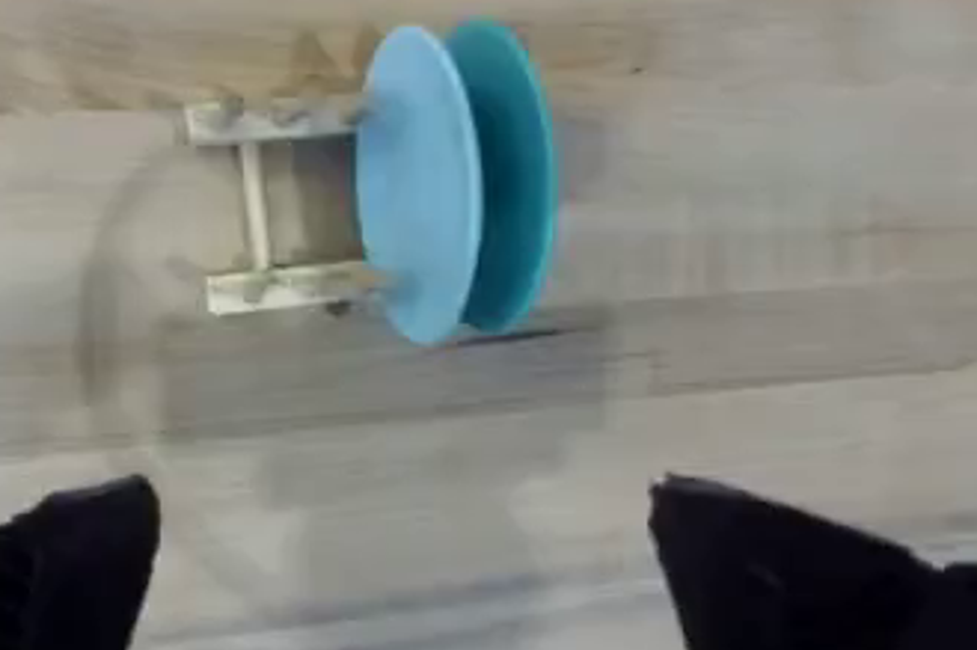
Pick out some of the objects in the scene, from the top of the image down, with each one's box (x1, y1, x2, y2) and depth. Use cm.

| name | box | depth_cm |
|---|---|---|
| light blue plate | [445, 21, 558, 332] | 36.5 |
| light blue plate | [356, 27, 484, 344] | 38.4 |

